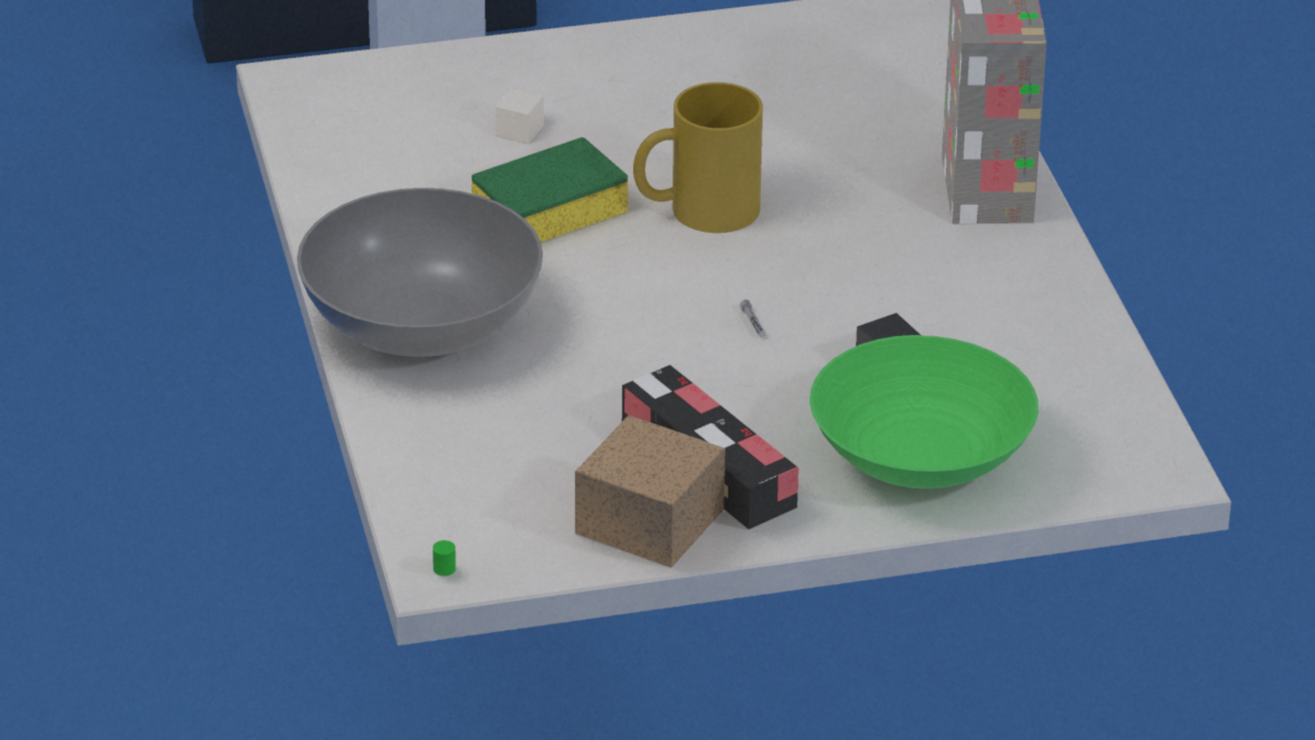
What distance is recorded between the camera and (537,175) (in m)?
3.613

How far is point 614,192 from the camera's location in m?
3.613

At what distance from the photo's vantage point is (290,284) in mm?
4756

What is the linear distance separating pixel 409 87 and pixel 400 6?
3.313 feet

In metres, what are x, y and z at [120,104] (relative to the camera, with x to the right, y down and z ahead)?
(-0.606, -0.300, 5.039)

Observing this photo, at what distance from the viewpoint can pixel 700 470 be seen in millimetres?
3258

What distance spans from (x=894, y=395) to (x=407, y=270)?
1.363 ft

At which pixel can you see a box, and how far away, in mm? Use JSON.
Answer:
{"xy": [993, 110], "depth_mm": 3561}

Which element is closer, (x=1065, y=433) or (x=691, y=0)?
(x=1065, y=433)

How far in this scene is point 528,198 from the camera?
11.763ft

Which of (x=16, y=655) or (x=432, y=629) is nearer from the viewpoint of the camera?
(x=432, y=629)

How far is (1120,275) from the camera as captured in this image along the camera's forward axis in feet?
15.690

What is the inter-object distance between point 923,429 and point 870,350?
0.073 m

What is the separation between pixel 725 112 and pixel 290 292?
1.211 metres

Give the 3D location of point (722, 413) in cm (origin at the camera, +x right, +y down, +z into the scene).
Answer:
(4.9, 3.3, 334.8)

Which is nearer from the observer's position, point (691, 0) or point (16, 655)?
point (16, 655)

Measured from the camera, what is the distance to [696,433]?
3.328 m

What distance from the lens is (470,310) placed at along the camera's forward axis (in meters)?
3.515
